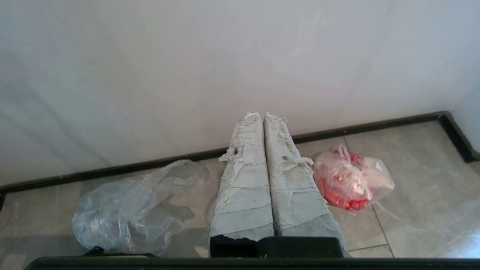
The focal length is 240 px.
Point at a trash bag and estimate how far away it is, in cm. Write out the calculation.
Location: (354, 182)
Endpoints: (337, 147), (366, 206)
Apparent size = sqrt((366 - 337)^2 + (206 - 147)^2) = 66 px
Actual size ≈ 18.9 cm
Depth = focal length * actual size / apparent size = 240 * 18.9 / 66 = 68.7 cm
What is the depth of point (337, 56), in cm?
55.3
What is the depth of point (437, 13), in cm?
49.3
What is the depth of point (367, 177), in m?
0.685
